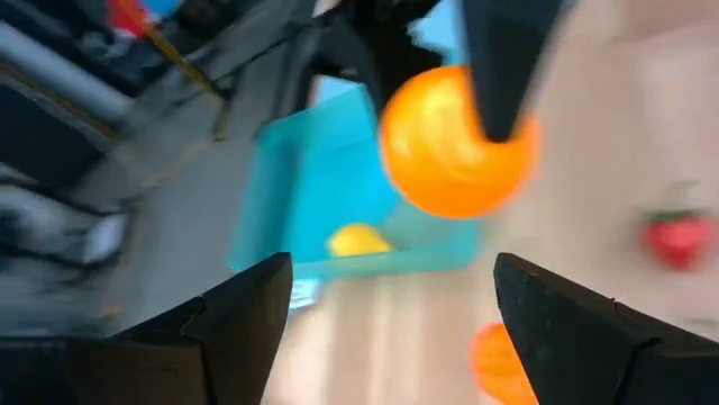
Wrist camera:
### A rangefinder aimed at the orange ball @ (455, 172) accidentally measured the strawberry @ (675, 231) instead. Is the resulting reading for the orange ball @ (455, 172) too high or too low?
too high

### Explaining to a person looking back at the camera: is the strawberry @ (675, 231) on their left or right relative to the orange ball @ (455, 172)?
left

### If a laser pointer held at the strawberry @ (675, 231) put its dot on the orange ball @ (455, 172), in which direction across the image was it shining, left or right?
left

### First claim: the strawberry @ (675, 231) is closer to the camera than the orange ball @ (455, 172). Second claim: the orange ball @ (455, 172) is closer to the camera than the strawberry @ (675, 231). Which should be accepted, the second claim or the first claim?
the second claim

